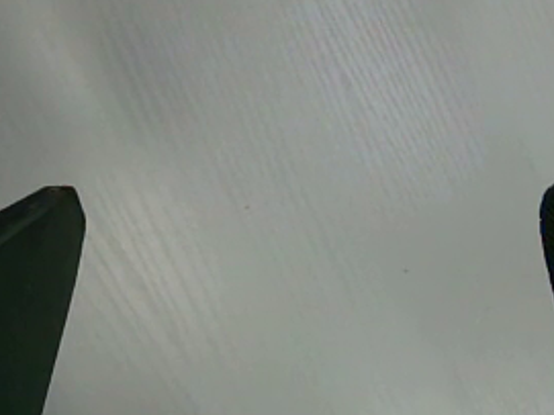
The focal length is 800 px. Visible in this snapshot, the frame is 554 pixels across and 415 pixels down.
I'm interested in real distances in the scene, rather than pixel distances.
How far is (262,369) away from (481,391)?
111 mm

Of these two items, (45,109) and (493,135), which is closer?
(45,109)

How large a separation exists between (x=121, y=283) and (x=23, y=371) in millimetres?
186

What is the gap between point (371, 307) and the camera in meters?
0.352

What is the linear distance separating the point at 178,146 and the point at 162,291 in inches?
2.23

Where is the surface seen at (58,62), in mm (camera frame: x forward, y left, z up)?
(286, 79, 53)

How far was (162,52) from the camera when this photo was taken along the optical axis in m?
0.298

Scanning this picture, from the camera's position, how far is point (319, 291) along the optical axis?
34.1 centimetres

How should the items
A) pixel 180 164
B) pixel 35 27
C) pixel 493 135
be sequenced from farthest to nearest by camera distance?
pixel 493 135
pixel 180 164
pixel 35 27

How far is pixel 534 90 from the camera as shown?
0.360 meters

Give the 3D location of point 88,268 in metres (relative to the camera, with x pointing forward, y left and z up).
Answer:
(0.305, 0.070, -0.022)

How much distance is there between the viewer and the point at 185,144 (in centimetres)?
30.8

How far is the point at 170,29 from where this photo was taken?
297mm

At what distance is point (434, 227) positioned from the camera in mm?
355

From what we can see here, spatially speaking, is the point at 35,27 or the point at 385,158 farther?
the point at 385,158

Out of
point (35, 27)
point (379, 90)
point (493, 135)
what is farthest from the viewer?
point (493, 135)

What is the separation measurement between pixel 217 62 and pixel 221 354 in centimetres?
11.7

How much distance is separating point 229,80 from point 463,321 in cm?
15.6

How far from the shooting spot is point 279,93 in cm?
31.7

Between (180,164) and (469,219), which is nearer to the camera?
(180,164)

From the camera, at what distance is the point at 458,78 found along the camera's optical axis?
13.57 inches

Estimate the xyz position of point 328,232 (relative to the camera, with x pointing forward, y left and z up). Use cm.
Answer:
(33.7, -2.1, -1.0)
